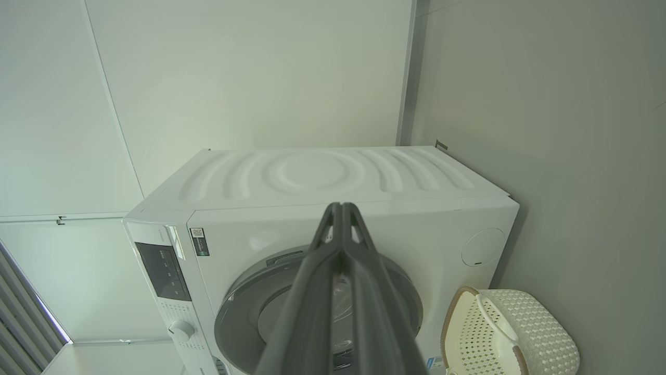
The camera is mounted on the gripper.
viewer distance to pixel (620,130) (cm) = 29
